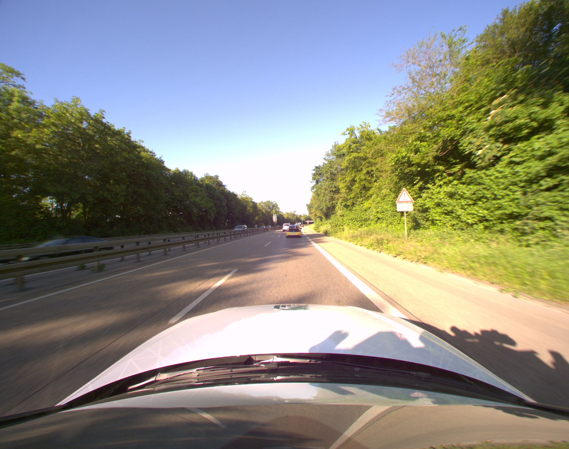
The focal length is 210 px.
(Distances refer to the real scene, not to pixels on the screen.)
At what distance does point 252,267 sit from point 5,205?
77.4ft

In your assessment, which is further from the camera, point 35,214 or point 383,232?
point 35,214

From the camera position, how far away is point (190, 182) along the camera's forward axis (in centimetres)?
4828

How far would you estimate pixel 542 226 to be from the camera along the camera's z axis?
694cm

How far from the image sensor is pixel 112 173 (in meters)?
22.0

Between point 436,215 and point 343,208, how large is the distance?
2197 cm

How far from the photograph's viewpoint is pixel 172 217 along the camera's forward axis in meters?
40.3

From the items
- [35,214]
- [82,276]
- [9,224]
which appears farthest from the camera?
[35,214]

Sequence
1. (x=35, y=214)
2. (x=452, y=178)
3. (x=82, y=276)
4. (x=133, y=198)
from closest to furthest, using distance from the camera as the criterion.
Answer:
(x=82, y=276)
(x=452, y=178)
(x=35, y=214)
(x=133, y=198)

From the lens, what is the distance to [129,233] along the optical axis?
29.4 meters

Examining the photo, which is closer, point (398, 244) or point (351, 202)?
point (398, 244)

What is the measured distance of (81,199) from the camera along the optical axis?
2031 centimetres

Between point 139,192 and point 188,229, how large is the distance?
1855 centimetres

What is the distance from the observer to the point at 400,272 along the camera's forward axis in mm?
6560

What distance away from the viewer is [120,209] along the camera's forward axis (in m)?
28.0

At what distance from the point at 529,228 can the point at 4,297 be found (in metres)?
14.7

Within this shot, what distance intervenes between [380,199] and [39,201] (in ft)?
102

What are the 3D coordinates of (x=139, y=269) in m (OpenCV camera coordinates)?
(-5.21, 1.59, 7.47)

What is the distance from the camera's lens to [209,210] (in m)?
48.0

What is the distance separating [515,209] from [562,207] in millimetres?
1094

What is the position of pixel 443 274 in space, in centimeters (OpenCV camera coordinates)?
(460, 149, 631)

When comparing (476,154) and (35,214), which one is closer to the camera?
(476,154)

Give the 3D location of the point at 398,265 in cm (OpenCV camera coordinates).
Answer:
(398, 150, 769)
